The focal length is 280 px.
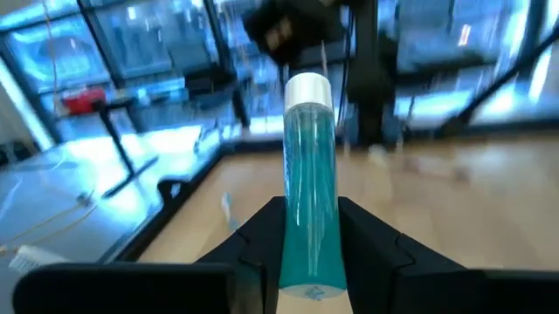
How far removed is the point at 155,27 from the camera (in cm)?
326.6

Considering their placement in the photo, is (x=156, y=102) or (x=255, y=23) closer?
(x=255, y=23)

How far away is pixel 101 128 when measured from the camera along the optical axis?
3.881 meters

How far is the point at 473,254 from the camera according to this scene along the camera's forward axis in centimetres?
32.9

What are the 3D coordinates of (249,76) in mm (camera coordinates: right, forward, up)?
(-270, 2329, 689)

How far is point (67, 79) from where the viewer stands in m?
3.737

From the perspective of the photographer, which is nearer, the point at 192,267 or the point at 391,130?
the point at 192,267

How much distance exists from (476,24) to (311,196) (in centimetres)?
302.5

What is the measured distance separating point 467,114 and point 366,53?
232mm

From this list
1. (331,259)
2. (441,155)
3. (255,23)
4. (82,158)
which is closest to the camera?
(331,259)

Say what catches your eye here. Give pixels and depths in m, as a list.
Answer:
- tube [307, 182]: 0.096 m

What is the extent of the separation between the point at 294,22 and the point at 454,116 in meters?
0.455

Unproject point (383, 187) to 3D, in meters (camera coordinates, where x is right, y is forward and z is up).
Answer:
(0.172, 0.481, -0.048)

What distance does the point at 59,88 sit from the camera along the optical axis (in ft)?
12.515

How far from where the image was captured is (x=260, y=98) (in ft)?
9.287

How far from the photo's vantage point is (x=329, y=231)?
0.088 meters

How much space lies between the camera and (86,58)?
140.88 inches

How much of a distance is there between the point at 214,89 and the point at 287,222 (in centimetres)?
205.2
